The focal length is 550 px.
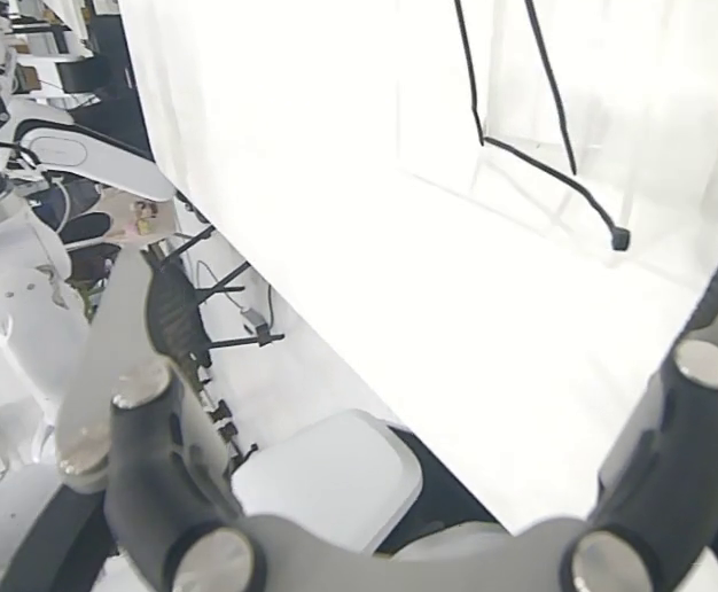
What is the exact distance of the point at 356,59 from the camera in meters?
0.257

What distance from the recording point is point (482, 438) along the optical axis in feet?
0.911

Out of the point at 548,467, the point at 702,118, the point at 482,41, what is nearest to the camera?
the point at 702,118

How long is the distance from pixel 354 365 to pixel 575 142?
259 mm

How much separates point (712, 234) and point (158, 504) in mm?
149

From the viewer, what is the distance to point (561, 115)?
159 millimetres

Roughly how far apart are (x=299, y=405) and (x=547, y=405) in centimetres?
320.5

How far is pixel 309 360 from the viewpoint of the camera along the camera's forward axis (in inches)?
113.42

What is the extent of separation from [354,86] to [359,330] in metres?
0.166

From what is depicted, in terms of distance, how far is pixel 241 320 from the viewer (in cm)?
356.1

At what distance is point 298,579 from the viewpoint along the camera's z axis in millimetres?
67

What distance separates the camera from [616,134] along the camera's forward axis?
5.88 inches

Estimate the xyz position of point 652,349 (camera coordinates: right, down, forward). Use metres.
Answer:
(0.102, 0.018, 0.168)

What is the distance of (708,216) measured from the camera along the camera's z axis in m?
0.134

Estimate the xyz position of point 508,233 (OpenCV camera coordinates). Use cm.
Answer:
(6.5, -2.7, 20.7)

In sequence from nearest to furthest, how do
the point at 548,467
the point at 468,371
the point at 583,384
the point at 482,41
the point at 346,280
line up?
the point at 482,41 → the point at 583,384 → the point at 548,467 → the point at 468,371 → the point at 346,280

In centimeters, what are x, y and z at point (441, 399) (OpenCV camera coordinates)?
(5.2, 5.6, 30.1)

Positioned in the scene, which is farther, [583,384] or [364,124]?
[364,124]

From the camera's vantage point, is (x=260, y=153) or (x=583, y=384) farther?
(x=260, y=153)

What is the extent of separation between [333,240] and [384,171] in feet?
0.301

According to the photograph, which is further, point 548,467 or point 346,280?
point 346,280

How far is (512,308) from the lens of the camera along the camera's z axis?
0.222m

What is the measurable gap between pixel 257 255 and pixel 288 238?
0.301 feet
